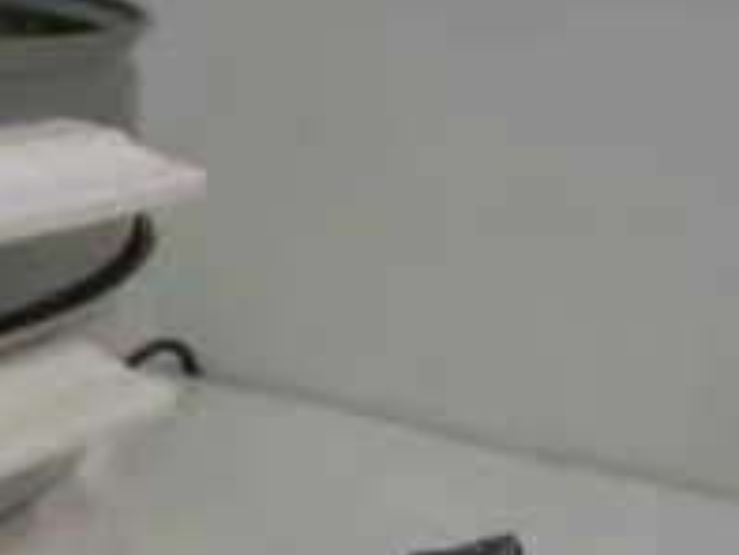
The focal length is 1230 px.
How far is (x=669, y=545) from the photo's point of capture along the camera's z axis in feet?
1.786

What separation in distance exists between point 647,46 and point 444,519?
0.775 feet

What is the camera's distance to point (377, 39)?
62.8cm

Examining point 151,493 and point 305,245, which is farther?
point 305,245

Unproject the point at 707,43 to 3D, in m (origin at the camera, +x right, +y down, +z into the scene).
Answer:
(0.152, -0.108, 0.546)

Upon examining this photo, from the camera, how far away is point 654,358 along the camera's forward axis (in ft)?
1.941

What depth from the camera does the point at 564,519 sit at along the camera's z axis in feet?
1.863

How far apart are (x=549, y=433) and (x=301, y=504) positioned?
130 mm

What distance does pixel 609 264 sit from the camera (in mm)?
592

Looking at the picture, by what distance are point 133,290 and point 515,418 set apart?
23.0 centimetres

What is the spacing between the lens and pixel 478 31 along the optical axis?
60.1 cm

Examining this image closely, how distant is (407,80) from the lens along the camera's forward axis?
0.623 metres

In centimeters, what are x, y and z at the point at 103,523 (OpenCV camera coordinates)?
(-8.1, 7.8, 42.6)

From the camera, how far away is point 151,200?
325 mm

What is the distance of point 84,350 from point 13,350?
1.9 cm

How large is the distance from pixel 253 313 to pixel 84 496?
0.955ft

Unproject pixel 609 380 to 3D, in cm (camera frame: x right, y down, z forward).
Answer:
(11.8, 5.1, 60.5)

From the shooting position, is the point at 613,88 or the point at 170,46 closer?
the point at 613,88

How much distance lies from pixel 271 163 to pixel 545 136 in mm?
152

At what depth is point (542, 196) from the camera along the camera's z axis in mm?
601
